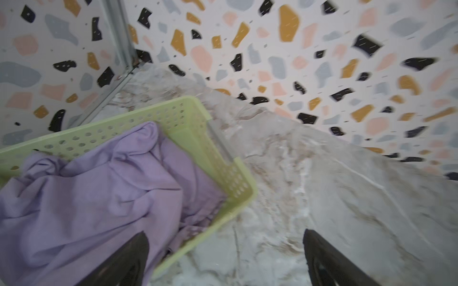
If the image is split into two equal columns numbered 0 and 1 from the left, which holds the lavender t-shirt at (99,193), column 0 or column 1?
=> column 0
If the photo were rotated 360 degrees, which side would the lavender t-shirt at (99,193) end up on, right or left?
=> left
